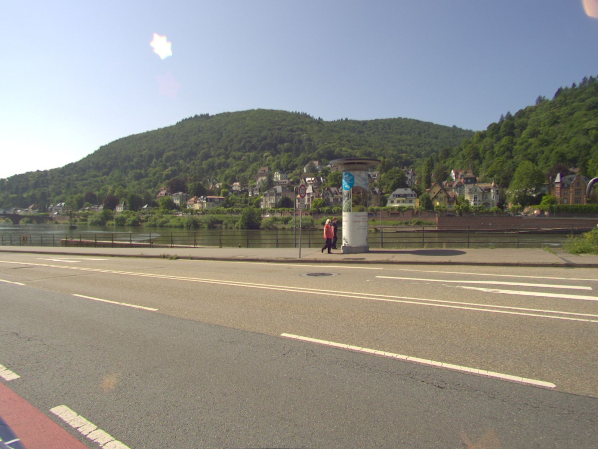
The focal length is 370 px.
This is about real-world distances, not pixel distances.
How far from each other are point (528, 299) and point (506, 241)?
36.9ft

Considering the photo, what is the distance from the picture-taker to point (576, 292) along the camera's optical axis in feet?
27.6

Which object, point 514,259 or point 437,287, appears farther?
point 514,259

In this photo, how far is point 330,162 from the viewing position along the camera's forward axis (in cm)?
1776

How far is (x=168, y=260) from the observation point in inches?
741

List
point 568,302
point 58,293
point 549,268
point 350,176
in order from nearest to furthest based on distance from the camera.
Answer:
point 568,302 → point 58,293 → point 549,268 → point 350,176

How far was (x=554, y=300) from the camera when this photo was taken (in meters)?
7.50

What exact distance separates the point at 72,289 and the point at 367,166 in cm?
1291

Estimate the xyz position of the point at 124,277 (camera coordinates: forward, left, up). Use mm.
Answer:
(11713, 5626, -1640)

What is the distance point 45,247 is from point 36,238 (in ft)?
5.21

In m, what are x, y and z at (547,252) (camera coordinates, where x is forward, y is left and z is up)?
(15.49, -9.88, -1.06)

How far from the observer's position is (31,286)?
9808 mm

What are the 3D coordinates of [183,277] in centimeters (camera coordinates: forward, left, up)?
(1151, 362, -161)

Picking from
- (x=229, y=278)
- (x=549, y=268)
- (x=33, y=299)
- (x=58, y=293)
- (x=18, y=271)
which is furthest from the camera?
(x=18, y=271)

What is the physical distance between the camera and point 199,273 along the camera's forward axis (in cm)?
1253

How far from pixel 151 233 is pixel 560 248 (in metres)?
23.1

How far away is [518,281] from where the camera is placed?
32.6 ft

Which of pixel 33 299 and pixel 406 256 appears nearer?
pixel 33 299

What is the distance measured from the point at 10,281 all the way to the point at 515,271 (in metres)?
15.6

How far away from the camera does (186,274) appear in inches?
492

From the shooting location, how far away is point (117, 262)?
18.3 meters

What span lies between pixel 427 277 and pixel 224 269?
698 cm

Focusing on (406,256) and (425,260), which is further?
(406,256)
